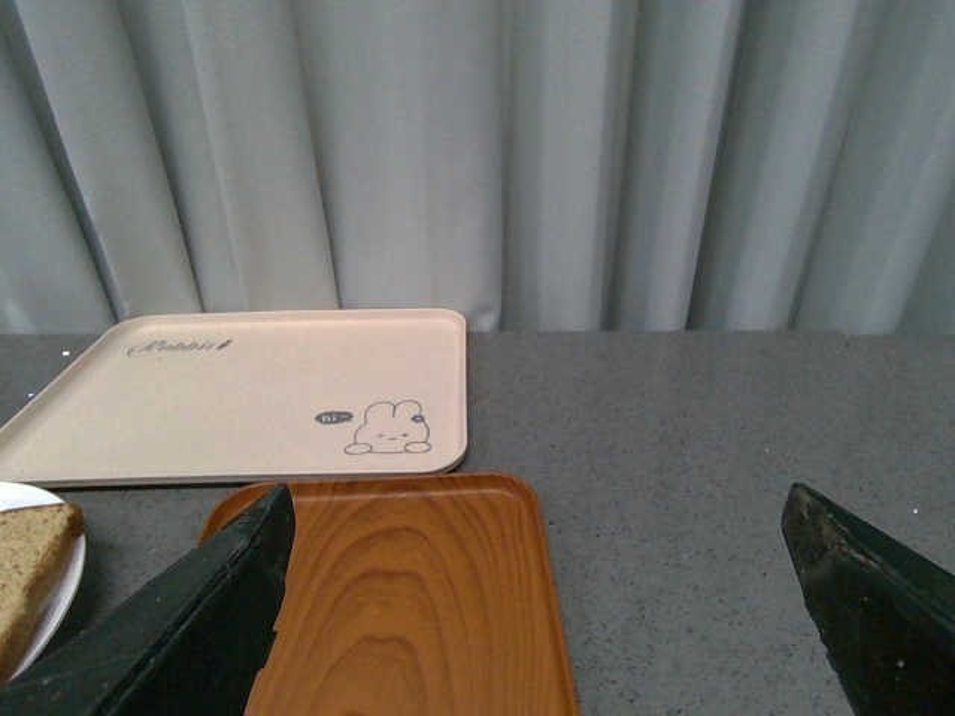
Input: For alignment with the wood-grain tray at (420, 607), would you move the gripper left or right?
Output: left
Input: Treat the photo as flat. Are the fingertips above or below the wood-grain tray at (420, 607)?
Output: above
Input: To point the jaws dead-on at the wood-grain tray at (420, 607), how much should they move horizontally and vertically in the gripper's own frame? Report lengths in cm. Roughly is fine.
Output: left: 4 centimetres, then down: 23 centimetres
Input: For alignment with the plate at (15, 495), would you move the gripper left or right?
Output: left
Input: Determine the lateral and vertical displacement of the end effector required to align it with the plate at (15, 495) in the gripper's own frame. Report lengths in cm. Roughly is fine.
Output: left: 32 centimetres, then down: 20 centimetres
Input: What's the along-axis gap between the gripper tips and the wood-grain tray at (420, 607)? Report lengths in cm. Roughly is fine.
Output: 15 centimetres
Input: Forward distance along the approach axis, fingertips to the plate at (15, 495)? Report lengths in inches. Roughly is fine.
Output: 9 inches
